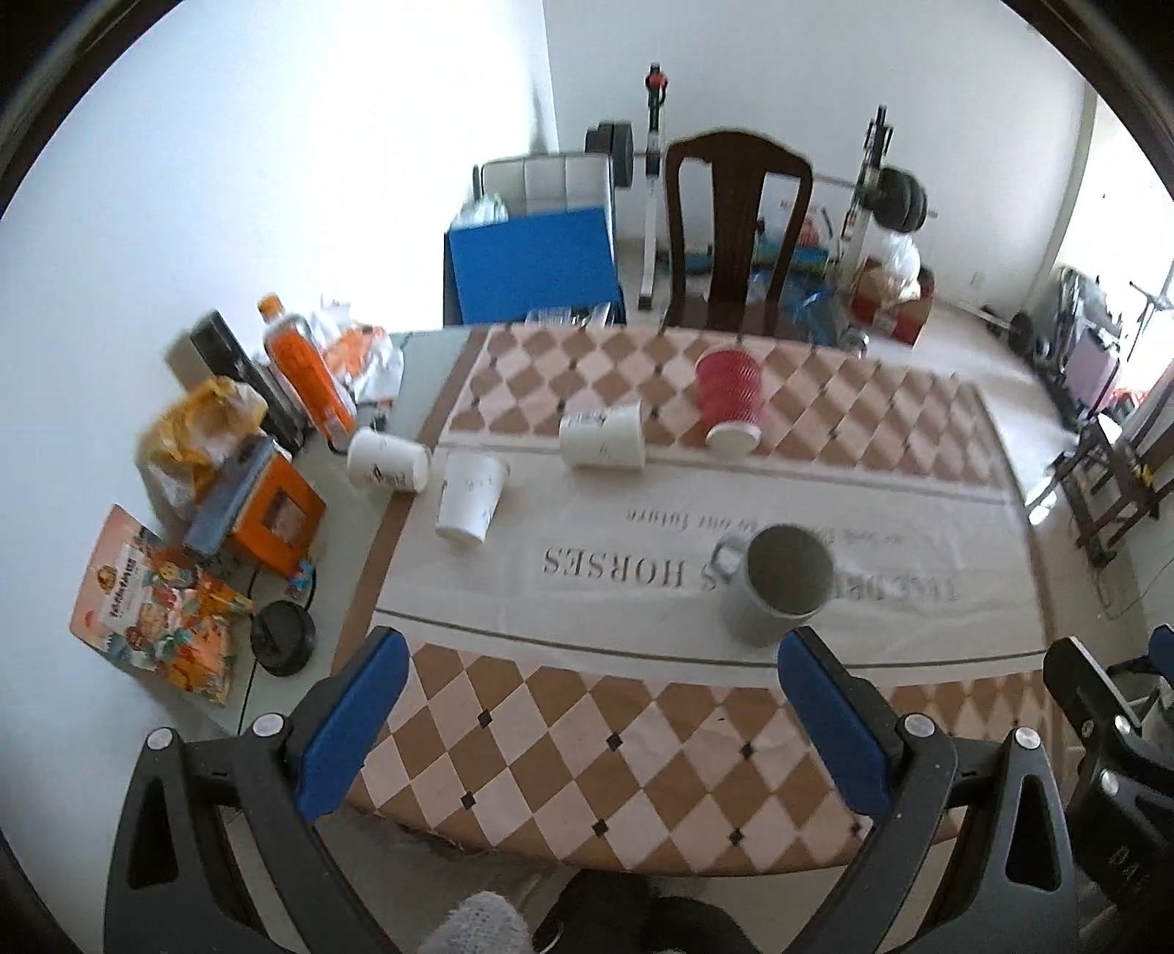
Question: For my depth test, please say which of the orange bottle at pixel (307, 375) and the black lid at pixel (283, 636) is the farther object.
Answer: The orange bottle

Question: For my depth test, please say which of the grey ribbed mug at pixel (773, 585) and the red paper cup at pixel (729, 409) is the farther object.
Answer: The red paper cup

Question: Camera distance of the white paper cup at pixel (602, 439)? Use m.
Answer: 0.481 m

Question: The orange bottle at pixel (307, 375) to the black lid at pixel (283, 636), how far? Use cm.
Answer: 32.8 cm

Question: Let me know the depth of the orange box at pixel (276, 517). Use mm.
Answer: 433 mm

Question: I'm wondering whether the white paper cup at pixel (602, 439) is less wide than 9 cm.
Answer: Yes

